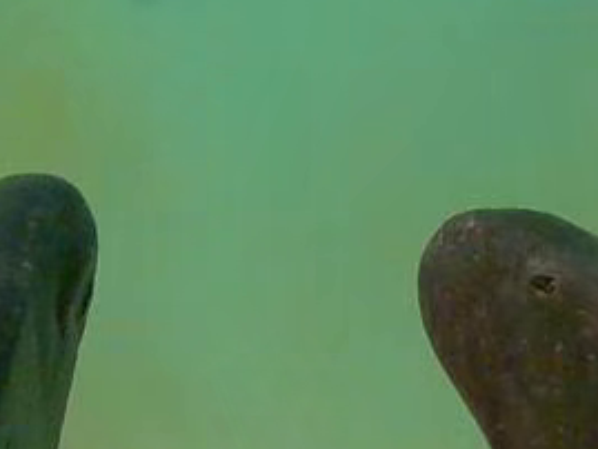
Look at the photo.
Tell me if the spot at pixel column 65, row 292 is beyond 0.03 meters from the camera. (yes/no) Yes.
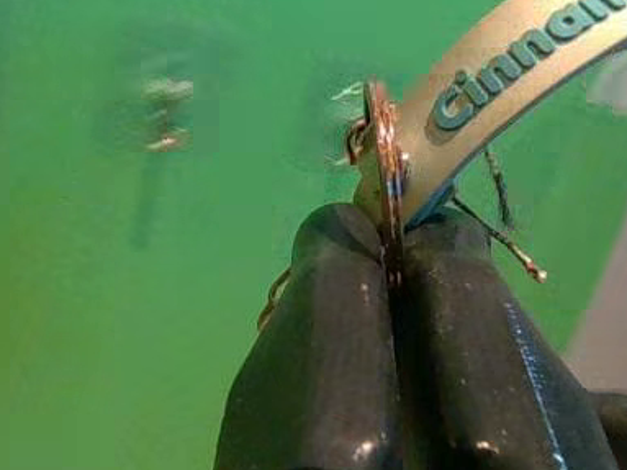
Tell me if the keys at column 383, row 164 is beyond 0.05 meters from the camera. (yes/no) Yes.
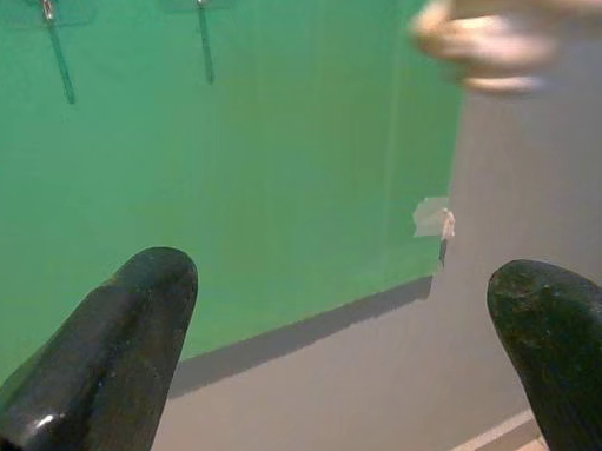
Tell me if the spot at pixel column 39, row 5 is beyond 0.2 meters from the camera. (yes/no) Yes.
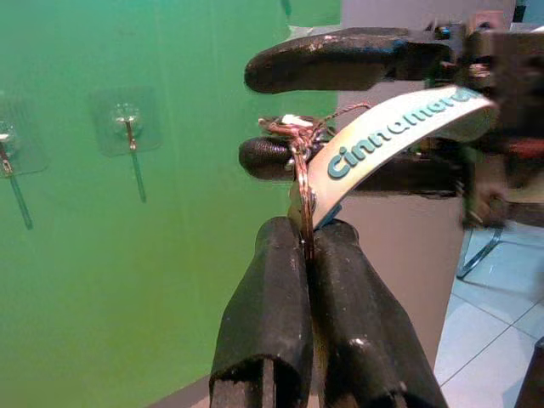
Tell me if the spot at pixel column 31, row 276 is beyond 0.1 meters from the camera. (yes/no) Yes.
